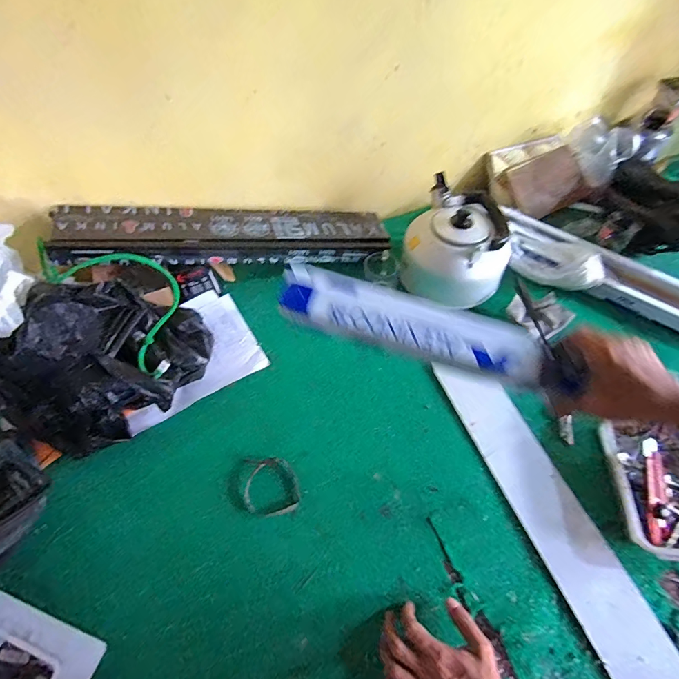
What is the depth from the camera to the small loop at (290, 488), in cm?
65.0
